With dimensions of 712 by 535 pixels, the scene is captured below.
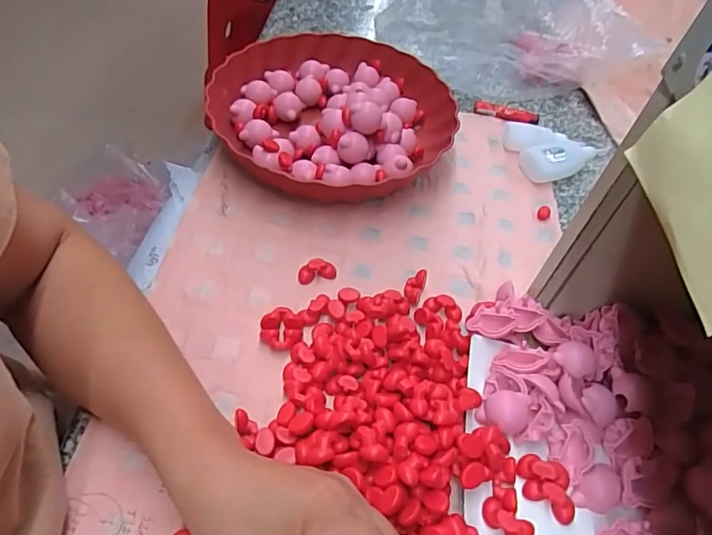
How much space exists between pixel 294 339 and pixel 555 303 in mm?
199

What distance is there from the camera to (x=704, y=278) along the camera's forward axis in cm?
16.0

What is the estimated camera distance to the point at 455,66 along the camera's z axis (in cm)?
58.7

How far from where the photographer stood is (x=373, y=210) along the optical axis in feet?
1.57

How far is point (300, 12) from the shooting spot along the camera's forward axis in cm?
70.3

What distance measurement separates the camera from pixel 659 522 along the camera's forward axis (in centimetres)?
30.5

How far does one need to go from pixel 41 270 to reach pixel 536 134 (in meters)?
0.48

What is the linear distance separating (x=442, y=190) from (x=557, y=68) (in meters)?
0.24

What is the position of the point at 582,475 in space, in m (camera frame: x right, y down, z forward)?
(0.143, 0.132, 0.317)

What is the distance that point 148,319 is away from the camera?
13.16 inches

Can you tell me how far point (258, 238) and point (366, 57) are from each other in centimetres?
26.9

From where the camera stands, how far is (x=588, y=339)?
352mm

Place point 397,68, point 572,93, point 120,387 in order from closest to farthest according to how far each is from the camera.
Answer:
point 120,387
point 397,68
point 572,93

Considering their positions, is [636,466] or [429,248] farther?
[429,248]

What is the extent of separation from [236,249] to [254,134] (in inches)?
5.35

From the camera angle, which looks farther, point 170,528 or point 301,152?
point 301,152

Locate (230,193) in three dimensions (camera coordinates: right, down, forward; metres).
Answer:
(-0.118, -0.070, 0.473)

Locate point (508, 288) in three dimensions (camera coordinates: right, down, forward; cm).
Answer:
(12.3, 1.7, 40.3)

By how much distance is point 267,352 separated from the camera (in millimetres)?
376

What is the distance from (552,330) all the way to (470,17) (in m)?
0.47

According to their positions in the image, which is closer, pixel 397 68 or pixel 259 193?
pixel 259 193

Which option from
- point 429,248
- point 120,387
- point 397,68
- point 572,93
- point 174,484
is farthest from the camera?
point 572,93

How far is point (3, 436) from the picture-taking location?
23.0 centimetres
